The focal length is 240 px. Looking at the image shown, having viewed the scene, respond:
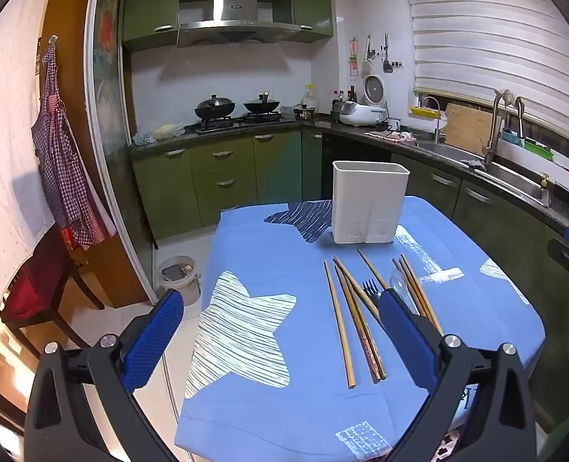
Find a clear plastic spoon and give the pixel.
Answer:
(399, 288)

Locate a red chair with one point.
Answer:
(37,289)

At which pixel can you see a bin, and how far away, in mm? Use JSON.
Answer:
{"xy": [179, 276], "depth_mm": 1216}

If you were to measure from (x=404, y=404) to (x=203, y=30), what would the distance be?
6.725ft

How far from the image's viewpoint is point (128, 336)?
0.069 m

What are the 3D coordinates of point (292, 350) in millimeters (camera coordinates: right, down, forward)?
(12, 157, 282)

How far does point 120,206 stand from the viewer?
0.985m

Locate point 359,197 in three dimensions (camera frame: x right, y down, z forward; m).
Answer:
(0.139, -0.062, 0.418)

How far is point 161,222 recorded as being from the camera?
63.28 inches

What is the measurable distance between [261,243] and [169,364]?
2.893 feet

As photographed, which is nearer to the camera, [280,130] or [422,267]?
[422,267]

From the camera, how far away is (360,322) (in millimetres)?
309

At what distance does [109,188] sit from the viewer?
831 mm

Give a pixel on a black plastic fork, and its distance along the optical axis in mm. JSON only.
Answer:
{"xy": [371, 289], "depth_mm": 366}

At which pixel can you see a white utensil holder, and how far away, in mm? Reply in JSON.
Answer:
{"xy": [369, 205], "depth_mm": 427}

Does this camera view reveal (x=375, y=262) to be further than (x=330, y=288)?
Yes

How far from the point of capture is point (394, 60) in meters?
1.279

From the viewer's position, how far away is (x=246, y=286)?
1.274 feet

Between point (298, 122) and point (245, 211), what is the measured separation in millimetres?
1416

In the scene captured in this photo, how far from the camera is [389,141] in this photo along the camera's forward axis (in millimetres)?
1053

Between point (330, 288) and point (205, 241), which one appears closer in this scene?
point (330, 288)

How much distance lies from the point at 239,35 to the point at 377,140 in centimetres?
143.3

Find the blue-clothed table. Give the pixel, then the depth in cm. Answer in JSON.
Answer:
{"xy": [302, 408], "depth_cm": 21.1}
